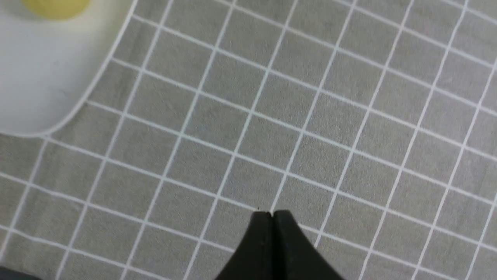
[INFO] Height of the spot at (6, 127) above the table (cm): 1.9
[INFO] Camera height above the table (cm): 31.0
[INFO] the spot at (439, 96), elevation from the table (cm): 0.0
